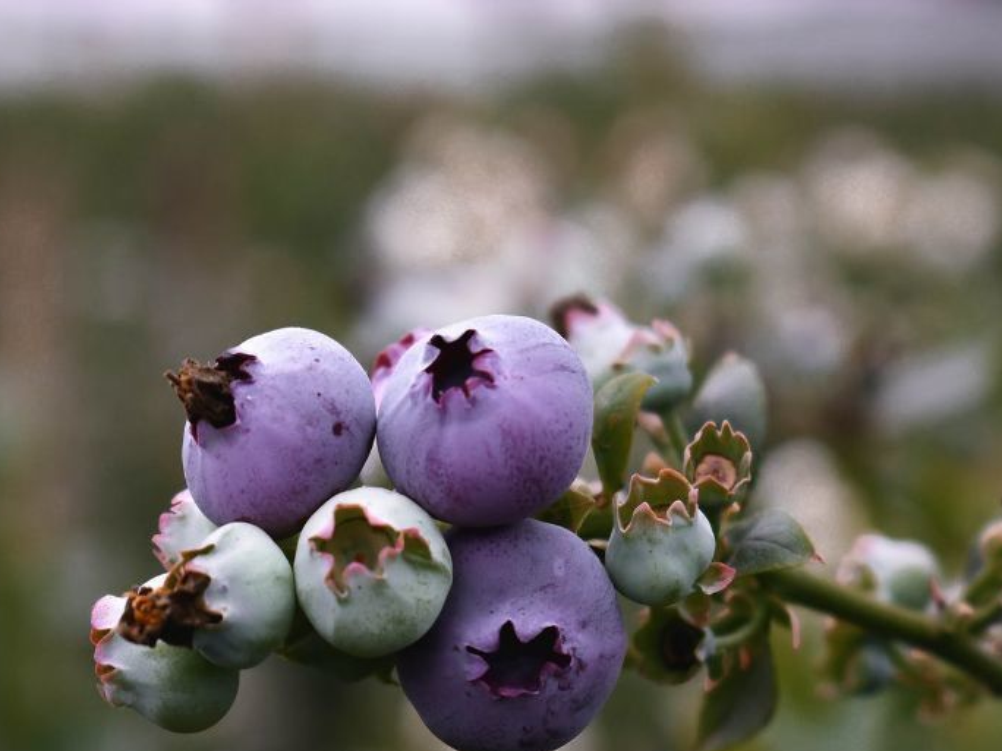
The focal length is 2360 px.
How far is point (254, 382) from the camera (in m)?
0.153
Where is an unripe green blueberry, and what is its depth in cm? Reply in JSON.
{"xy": [371, 571], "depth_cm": 14.6}
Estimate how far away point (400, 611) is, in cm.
14.6
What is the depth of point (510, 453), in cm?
14.9
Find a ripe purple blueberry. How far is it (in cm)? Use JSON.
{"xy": [517, 643], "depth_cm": 14.8}
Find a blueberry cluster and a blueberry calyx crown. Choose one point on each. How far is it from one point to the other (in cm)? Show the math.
Blueberry cluster: at (407, 527), depth ≈ 14.7 cm
Blueberry calyx crown: at (365, 545), depth ≈ 14.8 cm
Offset in the image plane ≈ 0.3 cm
Depth offset = 14.8 − 14.7 = 0.1 cm
Distance = √(offset in the image plane² + depth offset²) = √(0.3² + 0.1²) = 0.3 cm
